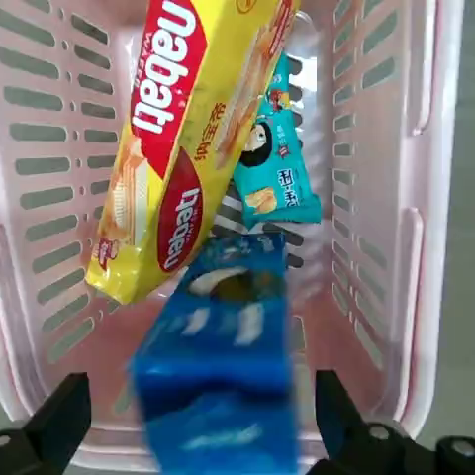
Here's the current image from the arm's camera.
### Which object has the larger distance to the gripper's fingertips, the pink basket at (31, 74) or the long yellow-orange pack at (209, 54)?
The pink basket.

### To end up at the teal packet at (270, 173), should the pink basket at (31, 74) be nudged left or right?
Right.

### If a person carried the teal packet to the long yellow-orange pack at (209, 54), would they be moving it farther from the camera or closer to the camera?
Closer.

